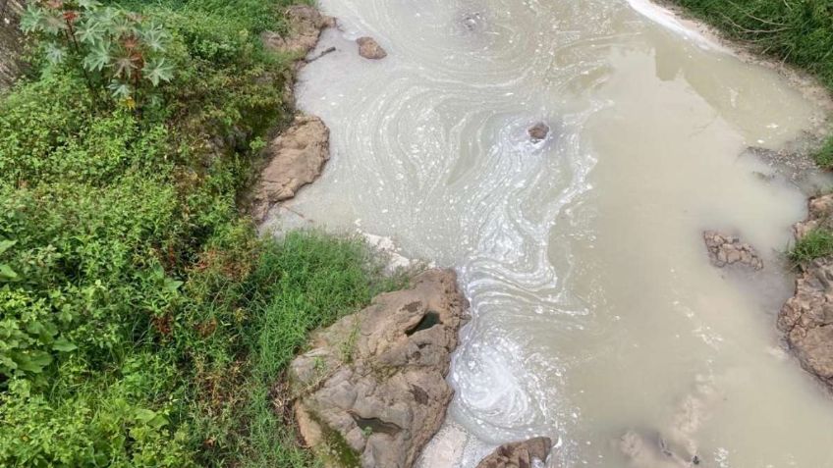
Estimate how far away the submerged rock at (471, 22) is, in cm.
766.0
